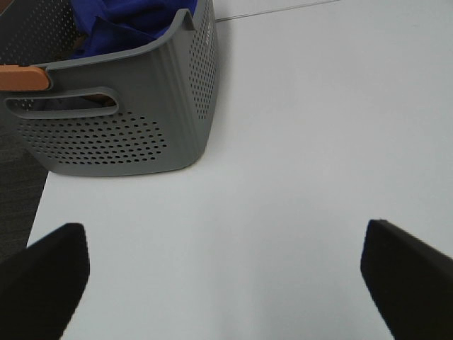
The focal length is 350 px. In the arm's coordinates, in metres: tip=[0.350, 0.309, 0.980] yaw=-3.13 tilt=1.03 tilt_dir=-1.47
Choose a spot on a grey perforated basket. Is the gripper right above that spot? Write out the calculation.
Grey perforated basket: at (135, 120)
Where the gripper would land: below the picture
Gap right in the picture ~ -0.115 m
Gap up in the picture ~ 0.213 m
Picture right, in the arm's axes = (cos(yaw), sin(yaw)) = (cos(-3.13), sin(-3.13)) = (-1.000, -0.012)
Picture up, in the arm's axes = (-sin(yaw), cos(yaw)) = (0.012, -1.000)
Move = gap right * picture right + gap up * picture up = -0.115 * (-1.000, -0.012) + 0.213 * (0.012, -1.000) = (0.118, -0.212) m
New position = tip + move = (0.350, 0.309) + (0.118, -0.212) = (0.468, 0.097) m
Length of the move = sqrt(0.118**2 + (-0.212)**2) = 0.243 m
Lined up (within 0.02 m)? 0.243 >= 0.02, so no
